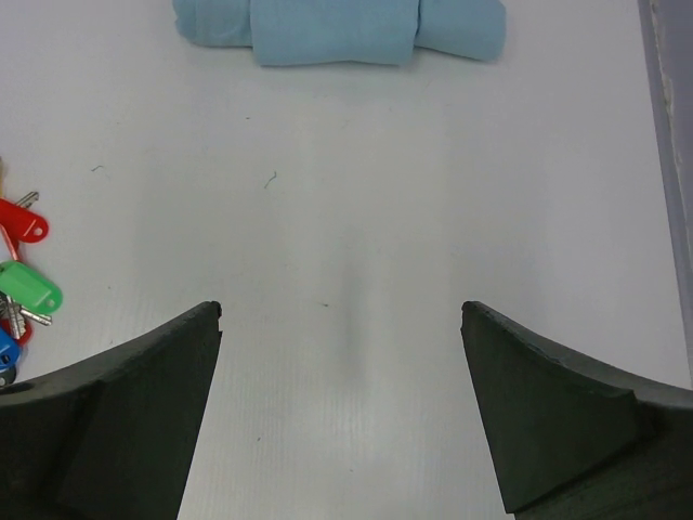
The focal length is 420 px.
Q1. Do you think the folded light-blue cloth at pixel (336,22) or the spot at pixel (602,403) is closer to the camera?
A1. the spot at pixel (602,403)

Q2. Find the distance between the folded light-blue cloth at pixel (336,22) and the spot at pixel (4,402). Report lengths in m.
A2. approximately 0.346 metres

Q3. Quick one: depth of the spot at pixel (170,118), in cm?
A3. approximately 34.4 centimetres

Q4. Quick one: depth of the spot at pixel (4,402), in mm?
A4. approximately 63 millimetres

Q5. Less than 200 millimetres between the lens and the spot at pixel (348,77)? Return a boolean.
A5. false

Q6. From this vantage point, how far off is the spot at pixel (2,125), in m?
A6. approximately 0.324 metres

